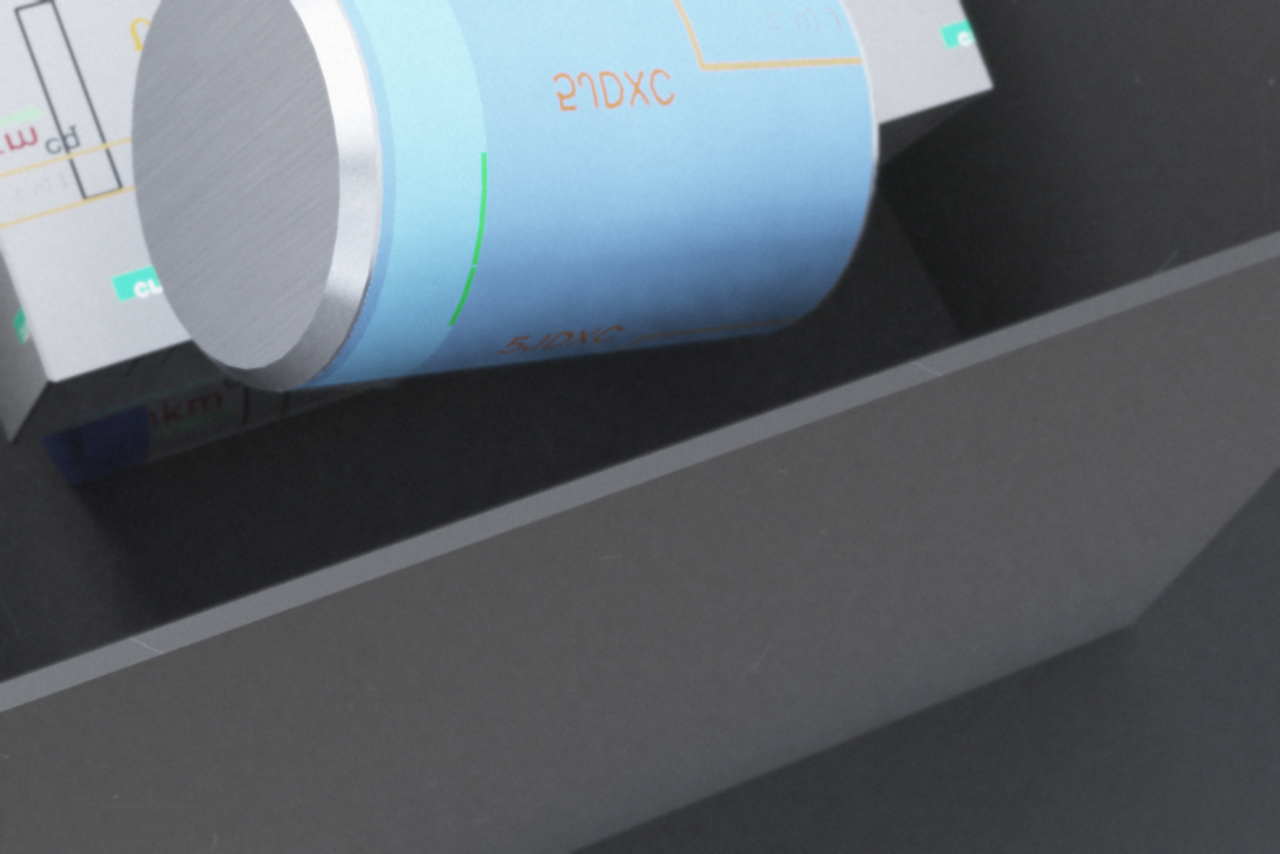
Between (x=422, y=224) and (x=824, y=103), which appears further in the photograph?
(x=824, y=103)

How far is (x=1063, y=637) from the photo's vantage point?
676 millimetres

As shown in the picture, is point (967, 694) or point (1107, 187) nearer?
point (1107, 187)

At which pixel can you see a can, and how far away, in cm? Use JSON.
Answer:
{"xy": [494, 176], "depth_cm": 44.3}

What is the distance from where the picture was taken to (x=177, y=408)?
2.031ft

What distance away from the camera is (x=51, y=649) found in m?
0.635

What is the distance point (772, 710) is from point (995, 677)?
92 millimetres

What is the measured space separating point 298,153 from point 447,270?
0.096ft

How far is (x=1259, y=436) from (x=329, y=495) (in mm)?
215

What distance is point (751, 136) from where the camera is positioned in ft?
1.555

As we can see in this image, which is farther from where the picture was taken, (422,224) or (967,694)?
(967,694)

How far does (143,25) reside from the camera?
1.736 ft

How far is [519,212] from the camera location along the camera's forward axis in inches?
17.62

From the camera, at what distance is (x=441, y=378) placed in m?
0.686

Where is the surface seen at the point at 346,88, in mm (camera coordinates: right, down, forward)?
(-44, -51, 430)

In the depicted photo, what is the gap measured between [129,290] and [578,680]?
10.8 centimetres

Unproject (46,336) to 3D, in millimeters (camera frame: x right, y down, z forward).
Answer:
(-106, -16, 512)

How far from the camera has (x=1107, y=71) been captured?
0.625 meters
